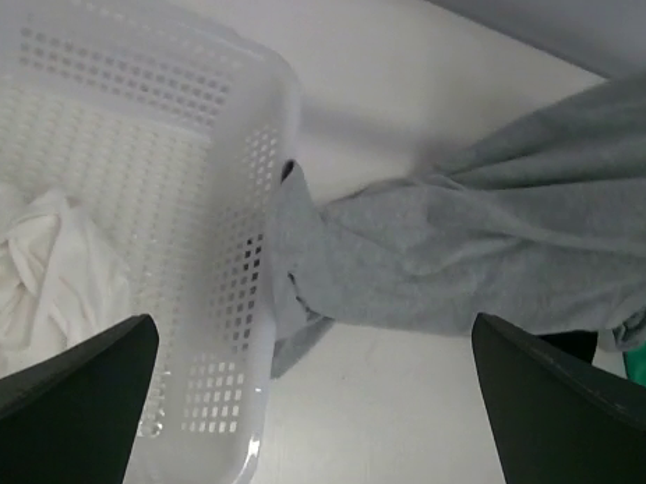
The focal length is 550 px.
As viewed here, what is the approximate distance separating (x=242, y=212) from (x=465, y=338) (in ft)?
0.929

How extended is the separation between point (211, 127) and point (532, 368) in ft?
1.435

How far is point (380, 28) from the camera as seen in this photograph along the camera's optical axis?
669mm

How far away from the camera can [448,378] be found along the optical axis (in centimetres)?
55.0

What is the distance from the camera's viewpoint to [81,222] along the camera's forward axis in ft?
1.260

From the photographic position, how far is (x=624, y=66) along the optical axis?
0.892 m

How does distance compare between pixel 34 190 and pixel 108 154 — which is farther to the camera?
pixel 108 154

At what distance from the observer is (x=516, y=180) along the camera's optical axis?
0.565 meters

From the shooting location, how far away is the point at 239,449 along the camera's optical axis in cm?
33.5

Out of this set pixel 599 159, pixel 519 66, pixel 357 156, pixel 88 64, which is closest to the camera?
pixel 88 64

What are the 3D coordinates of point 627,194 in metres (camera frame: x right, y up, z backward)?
(0.284, 0.044, -0.511)

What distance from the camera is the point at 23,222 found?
1.163 feet

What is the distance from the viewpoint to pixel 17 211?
0.360 m

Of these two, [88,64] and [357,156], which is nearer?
[88,64]

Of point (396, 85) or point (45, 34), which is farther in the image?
point (396, 85)

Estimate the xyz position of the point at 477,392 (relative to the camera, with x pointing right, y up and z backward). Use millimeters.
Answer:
(160, -156, -560)

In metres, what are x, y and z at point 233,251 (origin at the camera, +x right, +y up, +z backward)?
(-0.069, -0.008, -0.425)

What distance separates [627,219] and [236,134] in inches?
14.52

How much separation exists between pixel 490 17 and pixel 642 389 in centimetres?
80.9

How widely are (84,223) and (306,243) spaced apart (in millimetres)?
162

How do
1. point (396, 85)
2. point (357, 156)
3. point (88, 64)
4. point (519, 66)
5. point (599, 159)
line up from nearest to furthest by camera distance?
point (88, 64) → point (599, 159) → point (357, 156) → point (396, 85) → point (519, 66)

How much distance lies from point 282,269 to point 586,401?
1.017ft

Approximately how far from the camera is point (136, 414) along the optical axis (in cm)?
13.2
